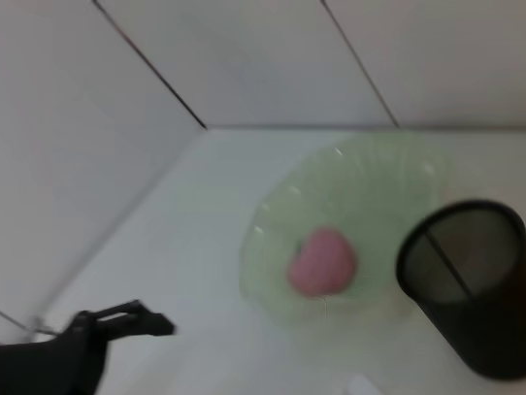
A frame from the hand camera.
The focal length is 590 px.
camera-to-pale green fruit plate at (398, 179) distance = 0.577 metres.
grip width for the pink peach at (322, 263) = 0.056 metres.
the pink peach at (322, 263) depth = 0.521 metres.
